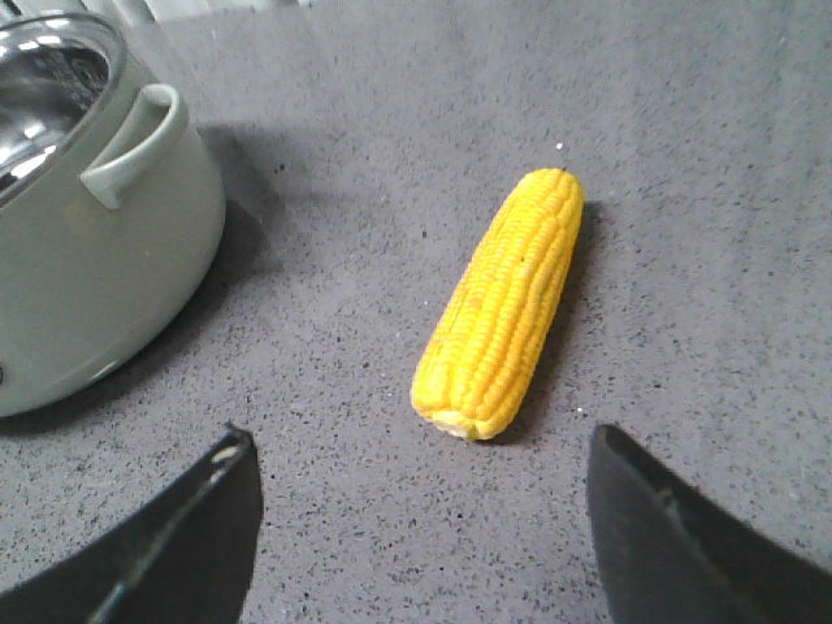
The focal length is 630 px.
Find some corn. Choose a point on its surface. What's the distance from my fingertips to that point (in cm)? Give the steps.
Where the fingertips would meet: at (424, 471), depth ≈ 11.7 cm
Corn: at (475, 369), depth ≈ 27.7 cm
Ahead = object depth − fingertip depth = 27.7 − 11.7 = 16.0 cm
Right of the fingertips ≈ 2.3 cm
Down from the fingertips ≈ -0.1 cm
Distance = √(ahead² + right² + down²) = √(16.0² + 2.3² + (-0.1)²) = 16.2 cm
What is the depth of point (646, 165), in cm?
38.7
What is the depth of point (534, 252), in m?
0.31
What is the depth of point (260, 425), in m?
0.34
